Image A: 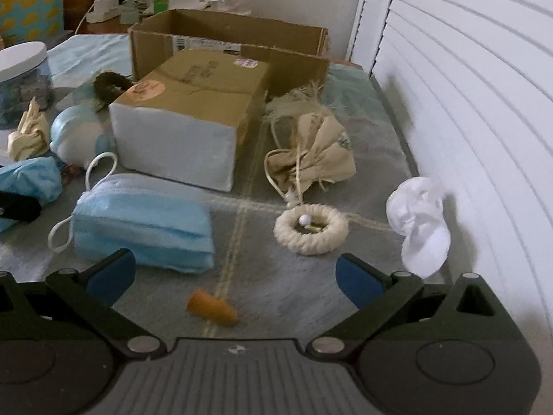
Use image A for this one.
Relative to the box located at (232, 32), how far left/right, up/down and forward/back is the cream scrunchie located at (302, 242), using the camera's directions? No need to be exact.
5 cm right, then 25 cm down, then 22 cm back
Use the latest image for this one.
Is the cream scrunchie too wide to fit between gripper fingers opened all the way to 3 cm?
Yes
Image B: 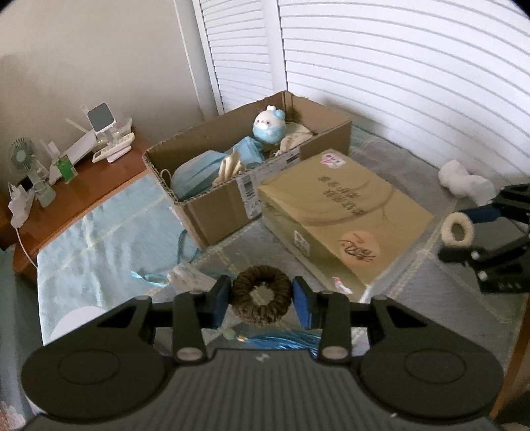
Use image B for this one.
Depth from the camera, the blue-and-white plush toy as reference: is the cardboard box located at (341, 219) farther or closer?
Closer
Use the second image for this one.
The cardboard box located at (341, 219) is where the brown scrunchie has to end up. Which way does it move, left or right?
Right
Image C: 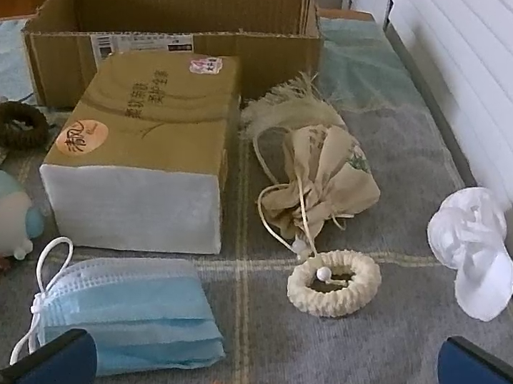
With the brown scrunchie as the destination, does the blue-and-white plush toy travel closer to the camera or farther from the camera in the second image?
Closer
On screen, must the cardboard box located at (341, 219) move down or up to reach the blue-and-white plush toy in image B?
Up
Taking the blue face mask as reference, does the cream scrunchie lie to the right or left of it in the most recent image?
Right
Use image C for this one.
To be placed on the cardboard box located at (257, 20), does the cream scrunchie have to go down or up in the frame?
Up
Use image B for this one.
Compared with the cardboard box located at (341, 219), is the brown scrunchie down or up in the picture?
Down
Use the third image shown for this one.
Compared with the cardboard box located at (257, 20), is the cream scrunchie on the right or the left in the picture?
Right
